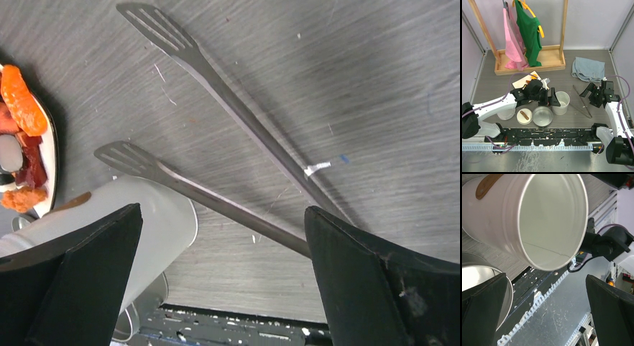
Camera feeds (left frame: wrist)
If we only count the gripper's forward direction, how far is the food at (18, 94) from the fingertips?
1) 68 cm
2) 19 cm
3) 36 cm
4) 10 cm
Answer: 2
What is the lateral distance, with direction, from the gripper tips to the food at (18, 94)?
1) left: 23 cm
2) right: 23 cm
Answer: 1
